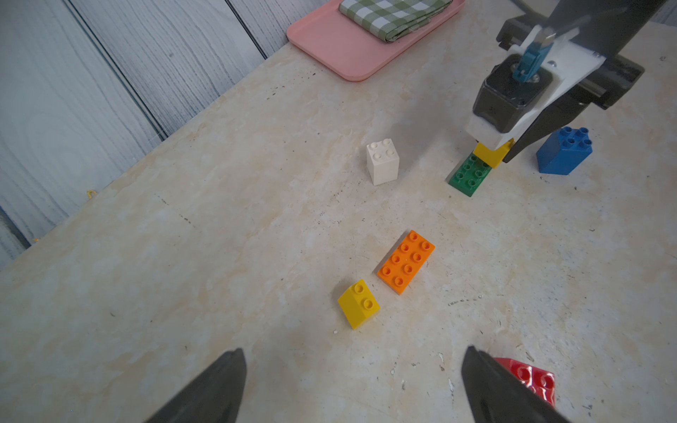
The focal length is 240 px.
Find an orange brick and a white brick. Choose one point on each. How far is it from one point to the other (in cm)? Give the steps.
Orange brick: pixel (412, 253), depth ~ 25.3 cm
White brick: pixel (382, 153), depth ~ 27.6 cm
Gap across the image ~ 11.0 cm
Depth gap = 27.6 - 25.3 = 2.3 cm
Straight-line distance = sqrt(gap across the image**2 + depth gap**2) = sqrt(11.0**2 + 2.3**2) = 11.2 cm
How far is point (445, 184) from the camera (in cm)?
29.6
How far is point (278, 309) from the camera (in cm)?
24.9
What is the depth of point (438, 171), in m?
0.305
